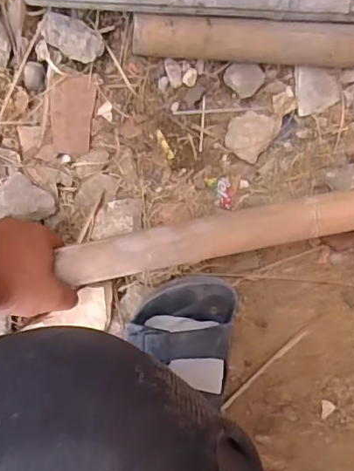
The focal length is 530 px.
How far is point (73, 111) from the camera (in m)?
0.555
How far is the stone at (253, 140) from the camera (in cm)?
56.7
